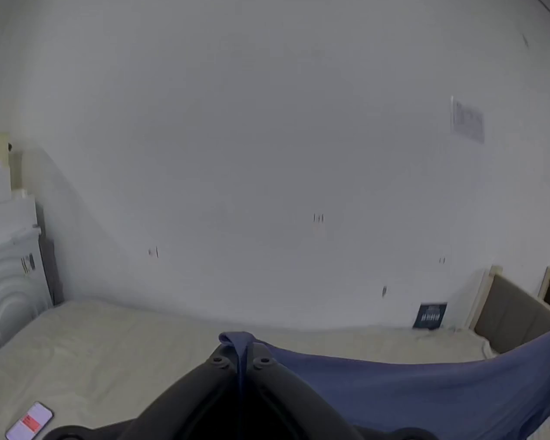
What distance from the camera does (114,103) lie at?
0.799m

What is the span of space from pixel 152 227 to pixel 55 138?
0.704 m

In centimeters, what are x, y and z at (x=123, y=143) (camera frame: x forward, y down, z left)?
(83.6, -32.1, 59.8)

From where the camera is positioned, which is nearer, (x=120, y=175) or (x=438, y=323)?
(x=120, y=175)

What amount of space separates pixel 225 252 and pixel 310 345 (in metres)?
0.491

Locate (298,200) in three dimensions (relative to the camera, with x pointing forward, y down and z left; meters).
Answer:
(0.895, -0.072, -0.087)

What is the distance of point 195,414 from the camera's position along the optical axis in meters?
0.054

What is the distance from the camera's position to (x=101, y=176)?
0.859 m

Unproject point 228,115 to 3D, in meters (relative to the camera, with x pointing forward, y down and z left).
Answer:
(0.830, -0.380, 0.160)

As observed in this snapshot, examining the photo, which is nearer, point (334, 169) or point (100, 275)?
point (334, 169)

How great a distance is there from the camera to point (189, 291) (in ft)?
3.141

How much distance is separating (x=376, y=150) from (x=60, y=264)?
1.568 meters

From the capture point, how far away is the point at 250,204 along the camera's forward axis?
2.936 ft

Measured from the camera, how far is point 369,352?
31.65 inches

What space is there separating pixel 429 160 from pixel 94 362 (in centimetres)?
142.9

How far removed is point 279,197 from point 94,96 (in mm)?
917

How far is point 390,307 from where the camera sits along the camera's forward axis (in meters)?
0.989

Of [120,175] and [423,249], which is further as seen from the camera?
[423,249]

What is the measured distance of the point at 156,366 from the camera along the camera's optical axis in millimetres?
618

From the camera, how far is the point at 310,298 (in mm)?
970

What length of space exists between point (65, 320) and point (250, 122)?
1084 millimetres
